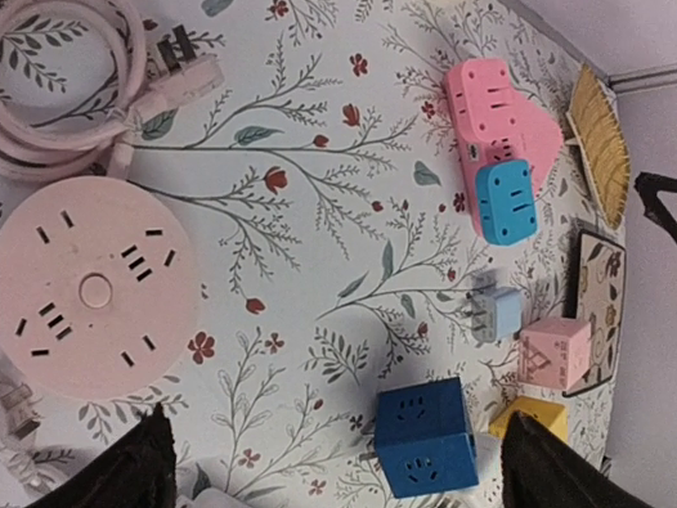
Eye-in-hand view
**If the image were rotated 90 degrees counterclockwise, would the blue cube near x=425, y=448 be below or above the pink socket block near x=554, y=358?
a. above b. below**
b

**After turning this image 90 degrees to the right, is the pink socket block near x=554, y=358 in the bottom or top half?
a. top b. bottom**
b

